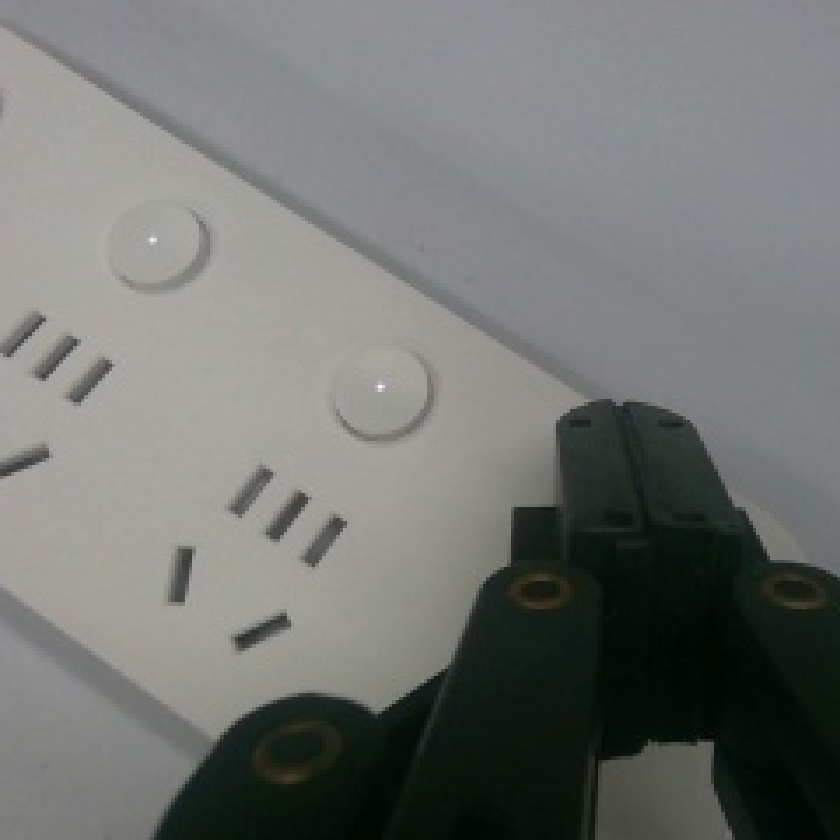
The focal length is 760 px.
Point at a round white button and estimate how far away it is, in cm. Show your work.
Pixel: (383, 383)
Opposite edges: (334, 393), (428, 393)
Size in pixels = 428 − 334 = 94 px
True size ≈ 1.3 cm
Distance = focal length × true size ÷ size in pixels = 760 × 1.3 ÷ 94 = 10.5 cm
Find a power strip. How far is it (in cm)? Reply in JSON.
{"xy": [173, 411], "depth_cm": 10.7}
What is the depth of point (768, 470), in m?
0.14
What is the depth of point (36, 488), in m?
0.10
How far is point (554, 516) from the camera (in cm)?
8.8
